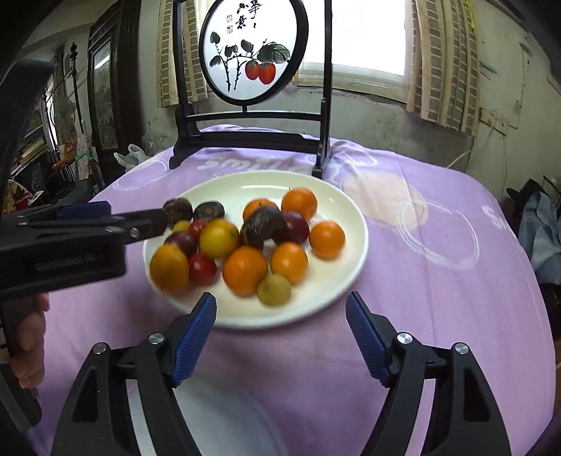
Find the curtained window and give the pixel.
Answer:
(368, 35)

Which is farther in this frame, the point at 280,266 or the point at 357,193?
the point at 357,193

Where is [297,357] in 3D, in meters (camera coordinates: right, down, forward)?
(0.013, 0.098, 0.158)

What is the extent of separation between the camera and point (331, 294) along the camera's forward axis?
162 mm

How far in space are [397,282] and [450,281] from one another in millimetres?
77

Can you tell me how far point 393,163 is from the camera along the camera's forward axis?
407 millimetres

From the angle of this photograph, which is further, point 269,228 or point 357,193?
point 357,193

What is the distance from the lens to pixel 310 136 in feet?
1.351

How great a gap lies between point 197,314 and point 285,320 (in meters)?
0.075

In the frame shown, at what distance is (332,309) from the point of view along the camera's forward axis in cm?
19.1

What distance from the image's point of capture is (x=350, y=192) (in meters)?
0.338

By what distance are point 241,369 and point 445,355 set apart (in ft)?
0.478

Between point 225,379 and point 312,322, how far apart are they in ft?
0.298

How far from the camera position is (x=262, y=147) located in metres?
0.432

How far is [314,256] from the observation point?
233 mm

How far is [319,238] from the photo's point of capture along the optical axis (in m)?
0.214

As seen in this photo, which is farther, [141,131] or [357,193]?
[141,131]

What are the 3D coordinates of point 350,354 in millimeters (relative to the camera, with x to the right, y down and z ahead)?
(58, 97, 158)
